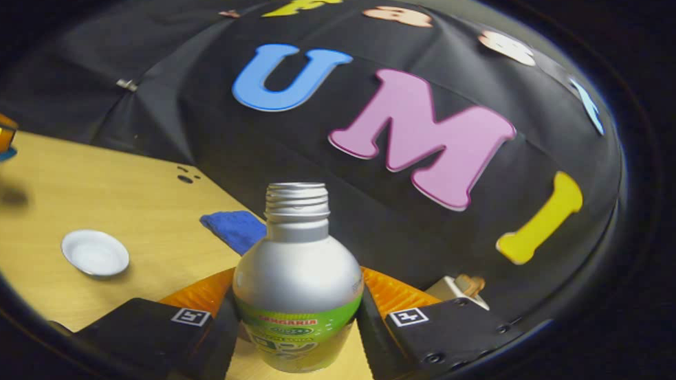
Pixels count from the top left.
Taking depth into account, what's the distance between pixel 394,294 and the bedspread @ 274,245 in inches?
No bedspread in view, so I can't say.
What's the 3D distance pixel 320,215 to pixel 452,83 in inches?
roughly 21.6 inches
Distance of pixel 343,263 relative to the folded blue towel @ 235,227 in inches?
They're about 15.0 inches apart.
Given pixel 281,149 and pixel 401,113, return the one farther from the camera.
Pixel 281,149 is further away.
